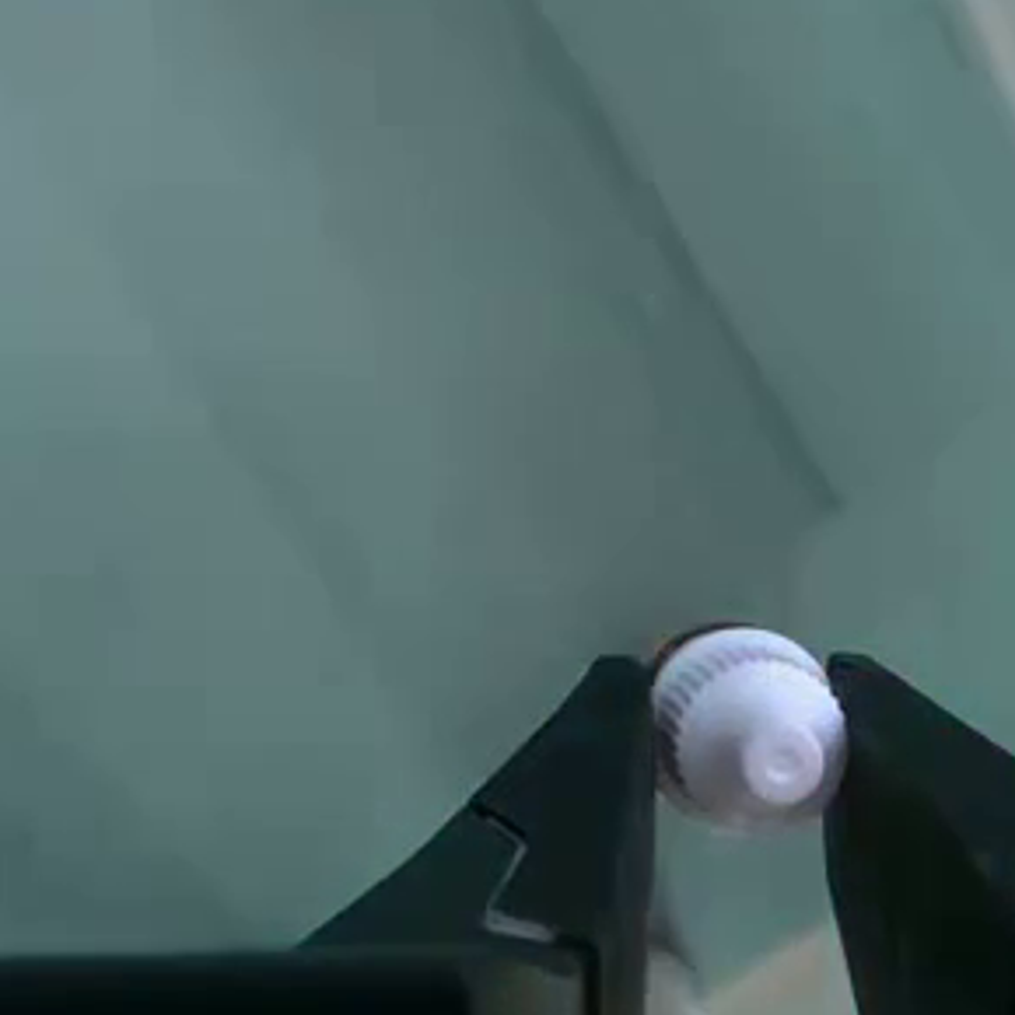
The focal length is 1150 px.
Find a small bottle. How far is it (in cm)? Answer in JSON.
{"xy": [750, 729], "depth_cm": 9.5}
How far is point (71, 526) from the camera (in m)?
0.124
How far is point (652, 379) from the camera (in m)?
0.130
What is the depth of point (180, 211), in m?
0.121
